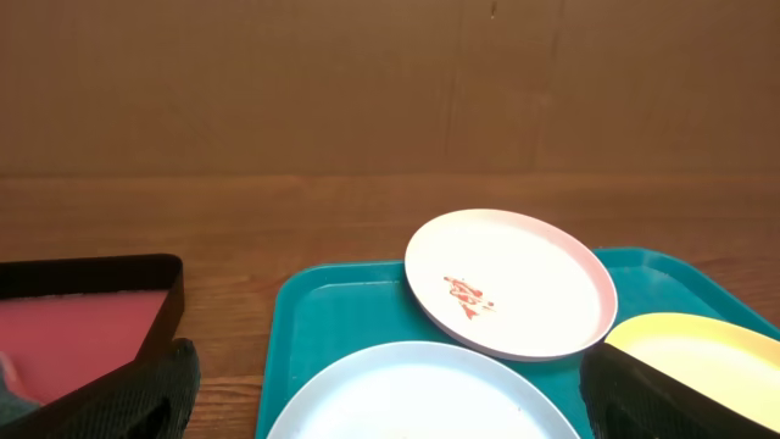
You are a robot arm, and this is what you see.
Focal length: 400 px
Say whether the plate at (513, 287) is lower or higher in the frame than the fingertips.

higher

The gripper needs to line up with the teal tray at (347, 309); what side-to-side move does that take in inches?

1.5 inches to the left

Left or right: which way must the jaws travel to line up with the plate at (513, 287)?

right

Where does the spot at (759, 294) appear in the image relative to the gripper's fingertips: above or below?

above

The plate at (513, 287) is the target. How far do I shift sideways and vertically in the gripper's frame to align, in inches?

4.5 inches to the right, 5.8 inches down

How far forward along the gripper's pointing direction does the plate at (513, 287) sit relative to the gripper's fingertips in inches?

9.3 inches

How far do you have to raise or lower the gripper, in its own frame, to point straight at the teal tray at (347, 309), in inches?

5.9 inches down

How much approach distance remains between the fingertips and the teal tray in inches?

8.2 inches

